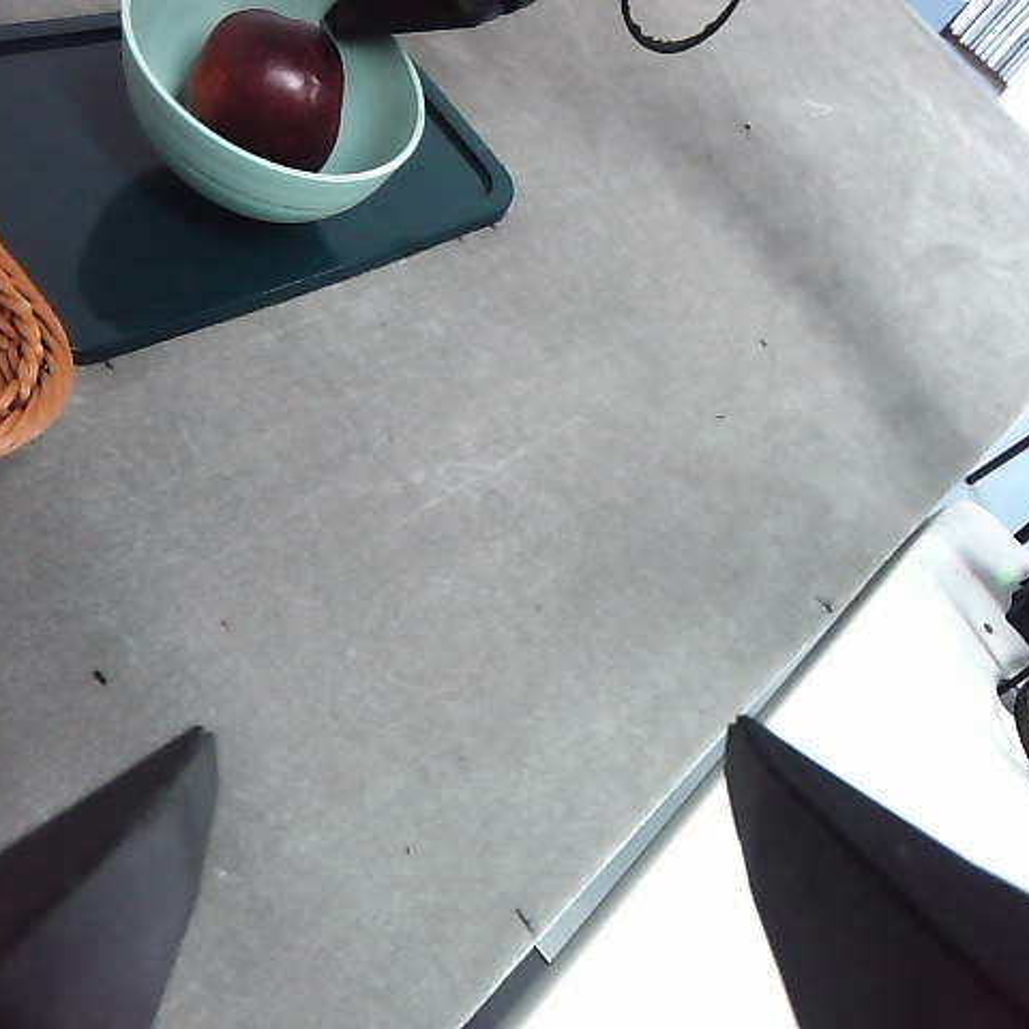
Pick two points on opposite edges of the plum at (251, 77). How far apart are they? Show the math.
True span ≈ 5.9 cm
Edges: (196, 58), (341, 110)
Span in pixels = √((341 − 196)² + (110 − 58)²) = 154 px
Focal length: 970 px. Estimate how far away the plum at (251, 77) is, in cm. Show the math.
Depth = focal length × true span / span in pixels = 970 × 5.9 / 154 = 37.2 cm
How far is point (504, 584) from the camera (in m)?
0.391
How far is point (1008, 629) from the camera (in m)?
0.503
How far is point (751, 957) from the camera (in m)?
0.357
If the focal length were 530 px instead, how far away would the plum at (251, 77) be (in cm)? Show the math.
Depth = focal length × true span / span in pixels = 530 × 5.9 / 154 = 20.3 cm
